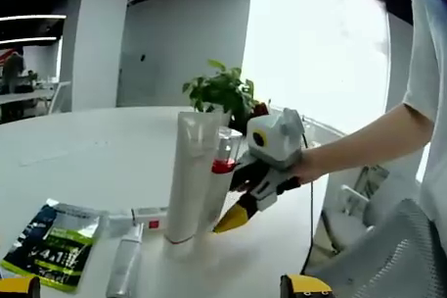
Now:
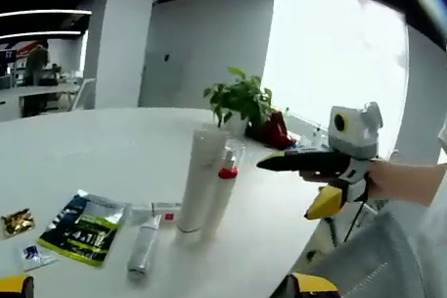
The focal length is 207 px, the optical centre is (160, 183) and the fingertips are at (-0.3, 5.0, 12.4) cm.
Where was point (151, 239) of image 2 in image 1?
[133, 255]
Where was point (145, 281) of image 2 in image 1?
out of view
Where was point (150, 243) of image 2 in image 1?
[131, 261]
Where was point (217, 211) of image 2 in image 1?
[212, 214]
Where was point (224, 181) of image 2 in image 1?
[218, 177]
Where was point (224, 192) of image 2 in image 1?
[219, 190]
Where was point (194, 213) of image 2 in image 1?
[184, 218]
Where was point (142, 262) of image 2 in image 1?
[122, 286]
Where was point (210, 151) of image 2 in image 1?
[201, 139]
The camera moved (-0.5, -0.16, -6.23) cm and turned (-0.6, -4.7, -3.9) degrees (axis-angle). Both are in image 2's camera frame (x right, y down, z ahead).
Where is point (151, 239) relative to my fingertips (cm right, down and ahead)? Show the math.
Match in image 1: (133, 255)
Lens distortion: too large to triangulate
Depth by eye ≈ 29.8 cm
Right of the camera = (x - centre x) × depth / focal length = (151 - 160) × 29.8 / 207 = -1.3 cm
Down from the camera = (y - centre y) × depth / focal length = (239 - 183) × 29.8 / 207 = 8.1 cm
Offset = (right, down, depth) - fingertips = (-1.3, 8.1, 29.8) - (-0.3, 5.0, 12.4) = (-1.0, 3.1, 17.4) cm
Between the fingers? no
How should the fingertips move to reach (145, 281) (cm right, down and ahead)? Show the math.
Match in image 1: out of view, so can't triangulate
Depth by eye ≈ 26.2 cm
Right of the camera ≈ -2.1 cm
Down from the camera ≈ 13.4 cm
Offset = (right, down, depth) - fingertips = (-2.1, 13.4, 26.2) - (-0.3, 5.0, 12.4) = (-1.8, 8.4, 13.8) cm
Between the fingers? no
